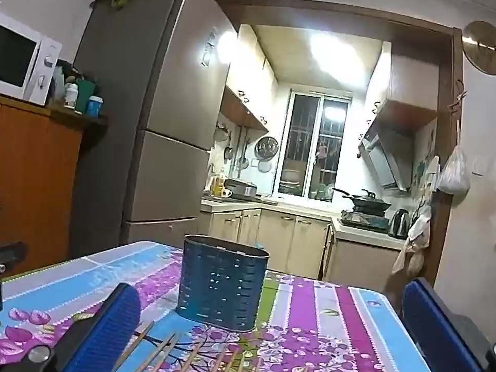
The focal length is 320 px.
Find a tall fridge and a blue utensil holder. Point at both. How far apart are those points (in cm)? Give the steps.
Tall fridge: pixel (151, 56), depth ≈ 111.0 cm
Blue utensil holder: pixel (223, 276), depth ≈ 50.8 cm
Offset across the image ≈ 79.4 cm
Depth offset = 111.0 - 50.8 = 60.2 cm
Straight-line distance = sqrt(offset across the image^2 + depth offset^2) = sqrt(79.4^2 + 60.2^2) = 99.6 cm
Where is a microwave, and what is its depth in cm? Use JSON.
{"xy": [25, 51], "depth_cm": 71.8}
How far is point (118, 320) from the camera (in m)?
0.095
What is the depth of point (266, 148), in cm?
387.8
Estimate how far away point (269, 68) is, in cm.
327.8
